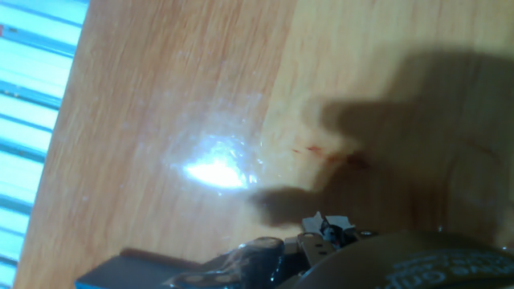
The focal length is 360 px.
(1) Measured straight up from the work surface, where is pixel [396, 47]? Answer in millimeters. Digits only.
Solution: 0
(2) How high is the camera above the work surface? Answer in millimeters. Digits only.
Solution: 298
